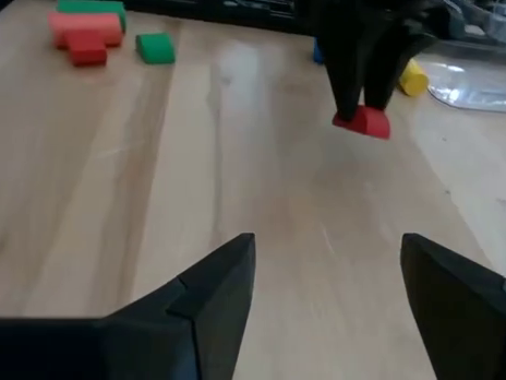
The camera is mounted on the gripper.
From the camera's view, to which side is the gripper displaced from the red block at (84, 40), right or left? right
If a hook dragged the red block at (84, 40) horizontally until it reached the nearer side edge of the picture, would it move left or right? left
Were the green cube at (154, 43) moved across to the gripper's other side, would it appear right of the gripper in the image? yes
